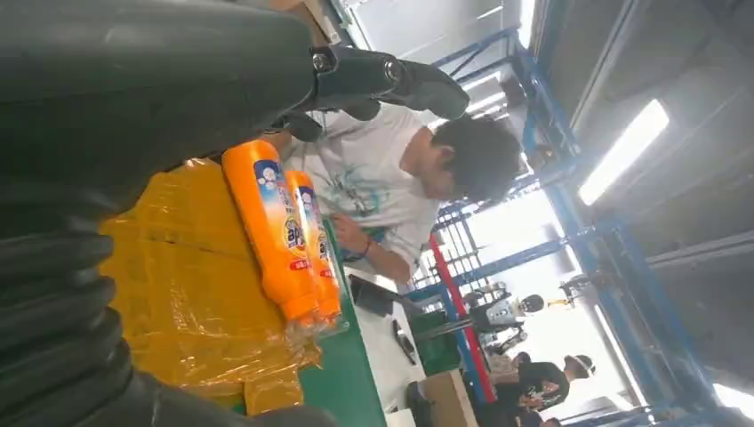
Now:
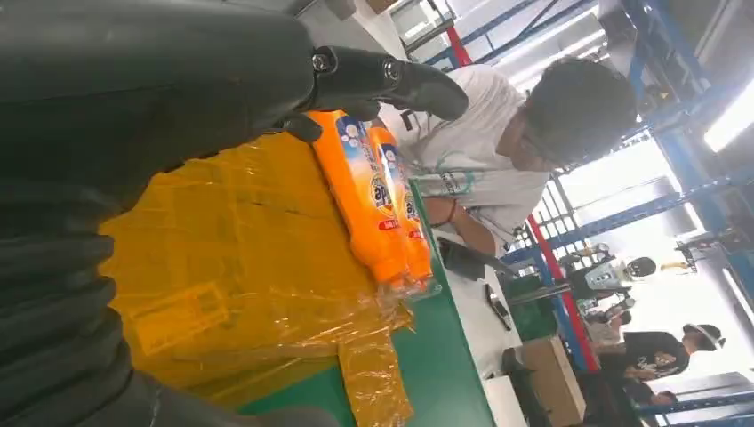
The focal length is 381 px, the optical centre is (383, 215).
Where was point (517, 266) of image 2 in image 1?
[427, 302]
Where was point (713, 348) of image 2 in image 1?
[587, 375]
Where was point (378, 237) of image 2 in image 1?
[289, 277]
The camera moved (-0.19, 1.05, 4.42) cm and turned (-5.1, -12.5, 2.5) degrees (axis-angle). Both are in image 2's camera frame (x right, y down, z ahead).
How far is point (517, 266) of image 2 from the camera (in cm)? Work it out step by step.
In image 1: (427, 302)
Lens distortion: small
Without the rotation = (427, 302) rotated by (5.1, 12.5, -2.5) degrees = (517, 266)
Parallax in x = 517 - 517 = 0 px, too small to triangulate
Estimated depth ≈ 201.8 cm
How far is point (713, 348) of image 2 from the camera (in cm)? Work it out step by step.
In image 1: (587, 375)
Lens distortion: small
Without the rotation = (587, 375) rotated by (5.1, 12.5, -2.5) degrees = (708, 346)
Parallax in x = 708 - 713 = -5 px, too small to triangulate
Estimated depth ≈ 216.4 cm
